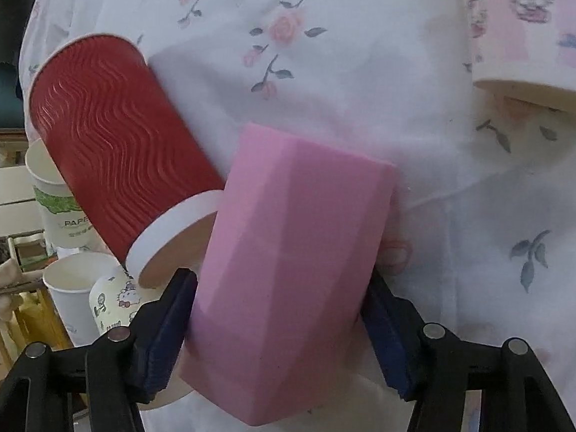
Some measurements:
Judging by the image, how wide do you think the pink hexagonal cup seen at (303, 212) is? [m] roughly 0.050 m
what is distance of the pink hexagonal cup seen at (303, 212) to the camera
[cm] roughly 7.8 cm
